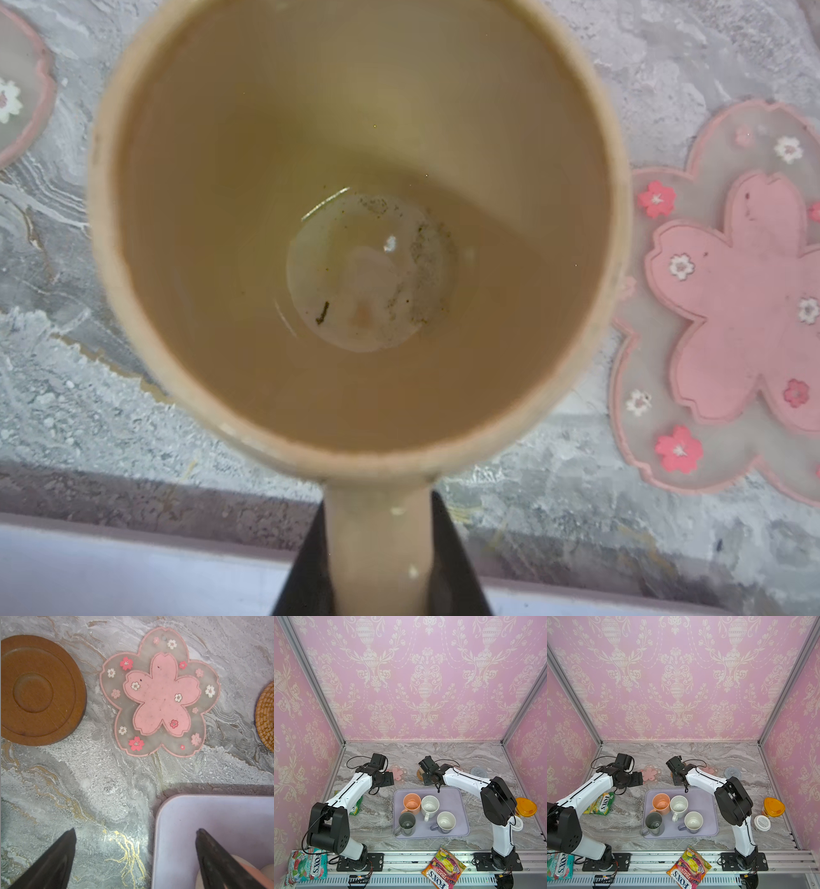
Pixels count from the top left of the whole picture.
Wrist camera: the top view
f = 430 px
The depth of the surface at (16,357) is 14 cm.
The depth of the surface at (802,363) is 19 cm.
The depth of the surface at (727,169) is 18 cm.
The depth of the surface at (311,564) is 7 cm.
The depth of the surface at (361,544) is 7 cm.
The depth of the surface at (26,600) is 14 cm.
